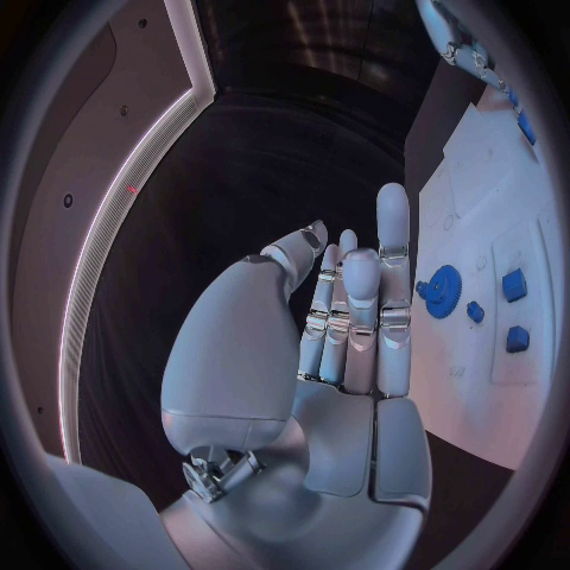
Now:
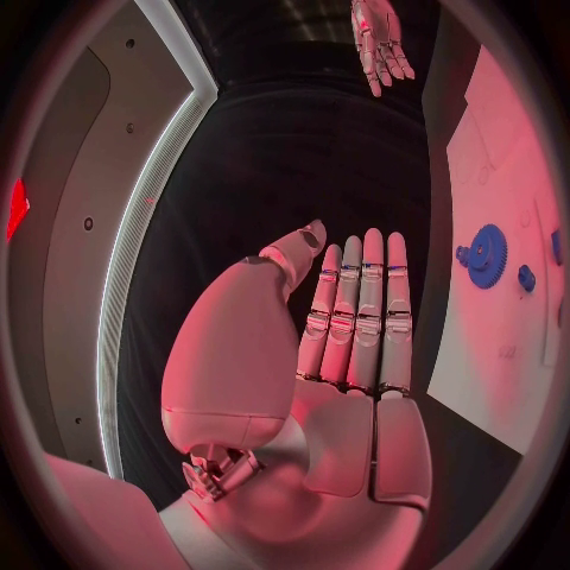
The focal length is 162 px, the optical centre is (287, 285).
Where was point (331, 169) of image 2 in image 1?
[314, 193]
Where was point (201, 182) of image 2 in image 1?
[186, 182]
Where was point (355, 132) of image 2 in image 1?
[340, 162]
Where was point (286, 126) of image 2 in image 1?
[276, 144]
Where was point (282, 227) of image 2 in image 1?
[260, 241]
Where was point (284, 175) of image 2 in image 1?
[268, 191]
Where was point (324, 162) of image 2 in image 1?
[308, 185]
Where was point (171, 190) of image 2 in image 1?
[155, 183]
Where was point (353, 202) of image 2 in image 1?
[330, 228]
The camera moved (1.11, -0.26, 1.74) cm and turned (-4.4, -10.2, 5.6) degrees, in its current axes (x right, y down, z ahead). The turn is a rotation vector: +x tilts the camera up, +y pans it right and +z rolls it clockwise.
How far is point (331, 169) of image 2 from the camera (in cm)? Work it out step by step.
Same point in image 1: (314, 193)
Lens distortion: too large to triangulate
Estimated depth ≈ 56.1 cm
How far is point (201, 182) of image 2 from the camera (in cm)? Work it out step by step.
Same point in image 1: (186, 182)
Lens distortion: too large to triangulate
Estimated depth ≈ 79.4 cm
